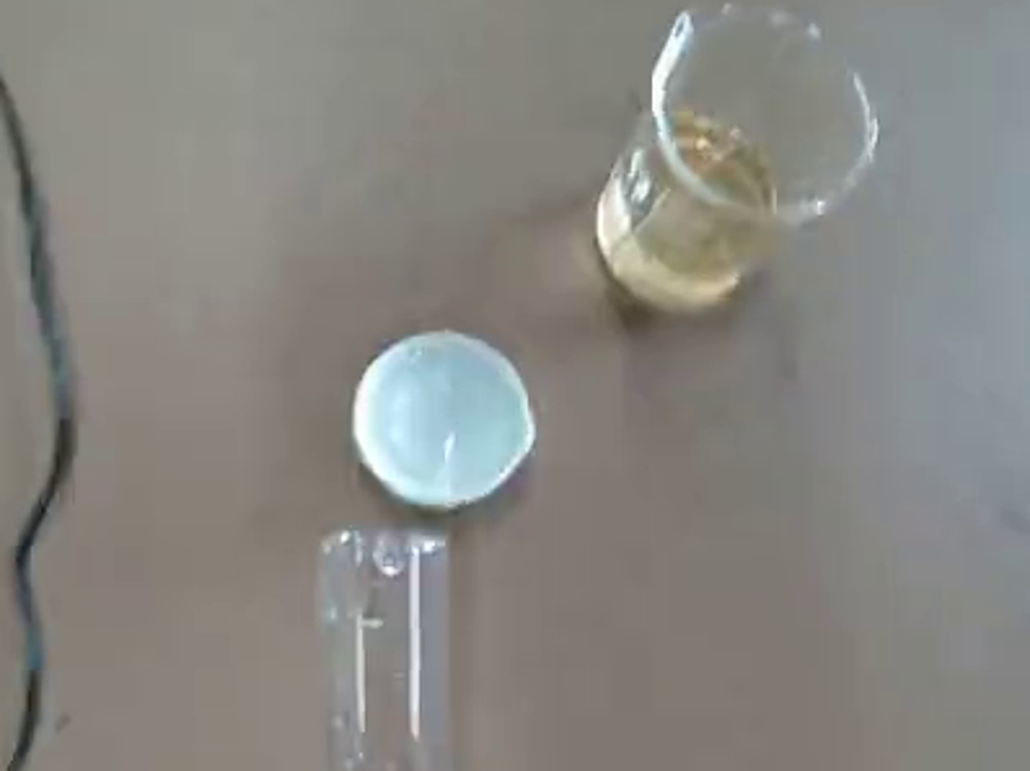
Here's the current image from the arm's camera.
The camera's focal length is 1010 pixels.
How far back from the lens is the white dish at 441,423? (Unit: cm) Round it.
39 cm.
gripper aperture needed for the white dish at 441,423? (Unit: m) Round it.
About 0.07 m across.
